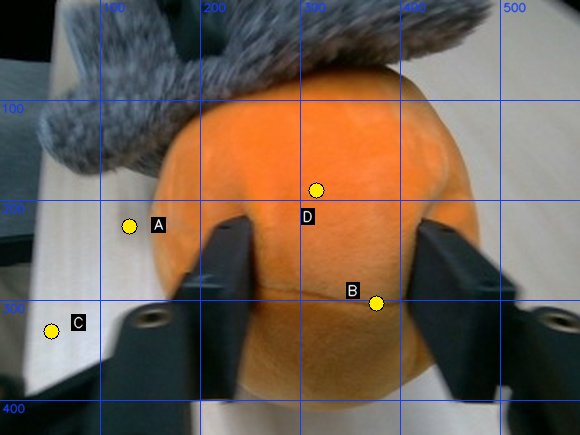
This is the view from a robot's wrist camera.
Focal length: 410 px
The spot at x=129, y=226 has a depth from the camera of 0.24 m.
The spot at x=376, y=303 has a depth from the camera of 0.09 m.
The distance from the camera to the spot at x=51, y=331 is 0.20 m.
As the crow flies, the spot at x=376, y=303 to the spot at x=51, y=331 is 0.18 m.
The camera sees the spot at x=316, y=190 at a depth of 0.09 m.
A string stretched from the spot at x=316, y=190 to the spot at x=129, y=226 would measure 0.18 m.
